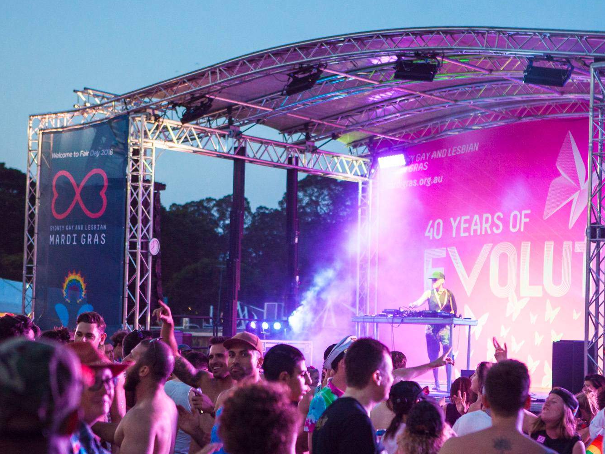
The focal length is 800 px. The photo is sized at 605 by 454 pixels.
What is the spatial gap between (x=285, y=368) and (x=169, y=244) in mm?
36300

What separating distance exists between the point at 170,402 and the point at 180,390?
1.39 metres

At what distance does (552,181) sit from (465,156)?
2123mm

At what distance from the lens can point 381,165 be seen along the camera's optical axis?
1819 cm

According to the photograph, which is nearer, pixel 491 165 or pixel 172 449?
pixel 172 449

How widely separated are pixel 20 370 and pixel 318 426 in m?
2.06

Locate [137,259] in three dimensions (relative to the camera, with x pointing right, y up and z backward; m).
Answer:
(-3.04, -0.60, -14.70)

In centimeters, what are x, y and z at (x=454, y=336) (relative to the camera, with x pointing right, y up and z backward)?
(313, -225, -1638)

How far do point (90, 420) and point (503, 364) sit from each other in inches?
63.5

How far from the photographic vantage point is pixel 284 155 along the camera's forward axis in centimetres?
1746

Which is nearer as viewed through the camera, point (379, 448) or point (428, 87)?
point (379, 448)

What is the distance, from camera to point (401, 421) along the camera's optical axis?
14.4ft

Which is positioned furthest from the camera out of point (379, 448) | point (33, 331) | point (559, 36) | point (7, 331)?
point (559, 36)

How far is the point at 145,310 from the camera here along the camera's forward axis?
14875mm

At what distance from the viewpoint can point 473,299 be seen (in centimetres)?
1618

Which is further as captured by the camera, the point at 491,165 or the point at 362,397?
the point at 491,165

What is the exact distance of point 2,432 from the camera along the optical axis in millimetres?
1655

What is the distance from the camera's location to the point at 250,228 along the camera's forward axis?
42.9m

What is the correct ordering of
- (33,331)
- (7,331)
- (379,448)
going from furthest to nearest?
(33,331)
(7,331)
(379,448)

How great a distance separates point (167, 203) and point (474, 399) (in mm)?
65735

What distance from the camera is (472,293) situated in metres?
16.2

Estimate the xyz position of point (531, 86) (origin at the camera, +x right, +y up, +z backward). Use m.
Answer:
(4.12, 2.52, -14.30)

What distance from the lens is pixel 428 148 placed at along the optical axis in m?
17.4
